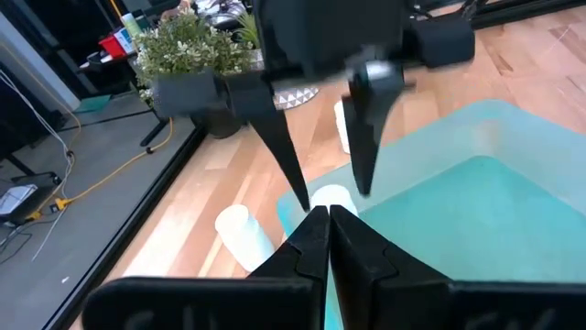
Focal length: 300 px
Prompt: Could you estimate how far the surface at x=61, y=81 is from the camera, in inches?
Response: 150.8 in.

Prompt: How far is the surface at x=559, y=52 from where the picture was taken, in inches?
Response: 17.1 in.

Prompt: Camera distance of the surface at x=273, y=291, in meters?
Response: 0.035 m.

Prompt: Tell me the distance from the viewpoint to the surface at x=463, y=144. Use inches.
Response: 12.9 in.

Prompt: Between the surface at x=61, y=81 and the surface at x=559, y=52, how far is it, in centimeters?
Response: 493.3 cm.

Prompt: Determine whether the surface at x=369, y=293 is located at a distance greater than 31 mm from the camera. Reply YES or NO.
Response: YES.

